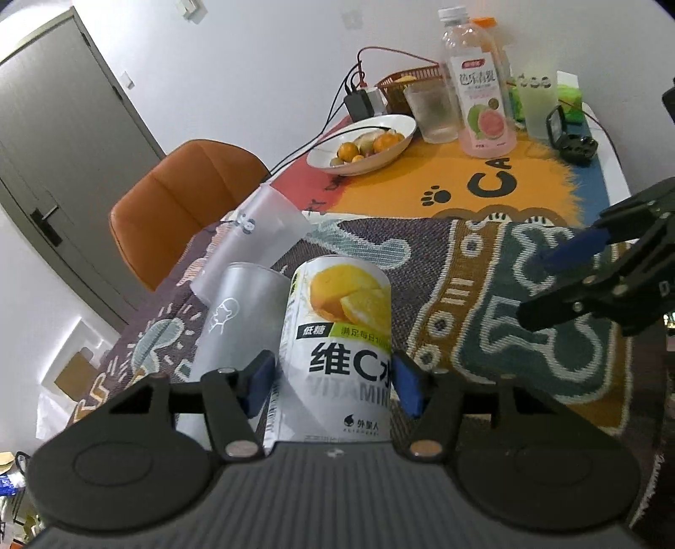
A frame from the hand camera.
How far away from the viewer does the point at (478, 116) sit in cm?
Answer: Approx. 34.2 centimeters
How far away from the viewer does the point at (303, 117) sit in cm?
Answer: Approx. 92.6 centimeters
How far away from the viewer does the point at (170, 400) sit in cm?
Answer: Approx. 7.9 centimeters
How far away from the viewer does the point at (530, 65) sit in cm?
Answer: Approx. 28.5 centimeters
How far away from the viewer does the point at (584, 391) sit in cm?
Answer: Approx. 15.0 centimeters
